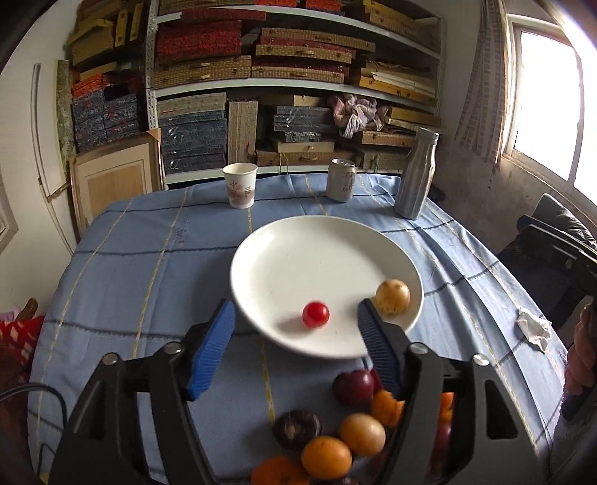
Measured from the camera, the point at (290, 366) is 22.0 cm away.
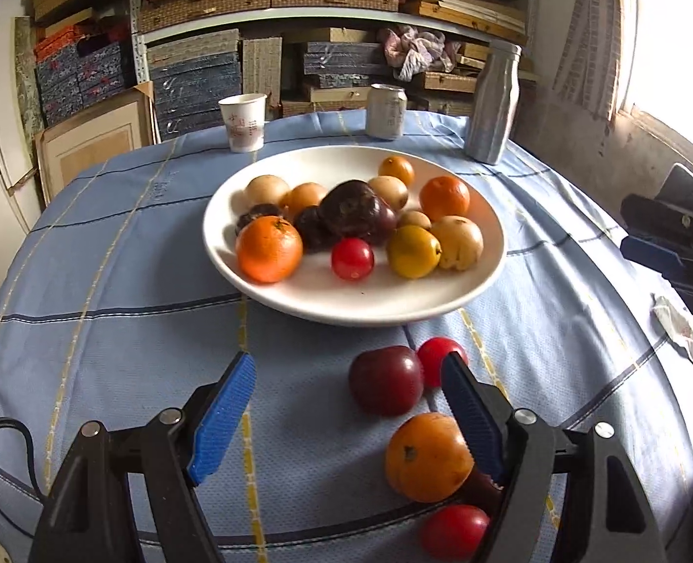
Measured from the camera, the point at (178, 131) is 105.0 cm away.
